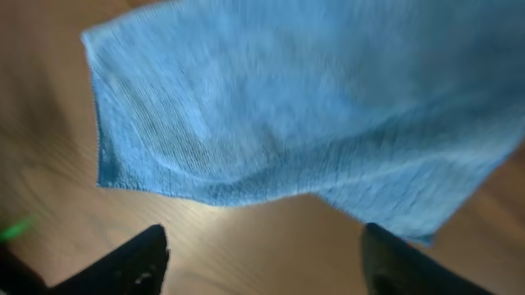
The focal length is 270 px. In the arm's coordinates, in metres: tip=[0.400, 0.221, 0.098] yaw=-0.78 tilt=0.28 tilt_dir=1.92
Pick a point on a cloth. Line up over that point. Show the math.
Cloth: pixel (343, 99)
Where the gripper would land: (298, 150)
Error right in the image ≈ 0.028 m
Error up in the image ≈ 0.039 m
Image right, in the arm's axes = (cos(yaw), sin(yaw)) = (cos(-0.78), sin(-0.78)) = (0.711, -0.703)
Image up, in the arm's axes = (-sin(yaw), cos(yaw)) = (0.703, 0.711)
Move = error right × image right + error up × image up = 0.028 × (0.711, -0.703) + 0.039 × (0.703, 0.711) = (0.047, 0.008) m
Target = tip + move = (0.400, 0.221) + (0.047, 0.008) = (0.447, 0.229) m
Distance to move = √(0.047² + 0.008²) = 0.048 m
Lined up before moving (within 0.02 m)? 0.048 ≥ 0.02, so no
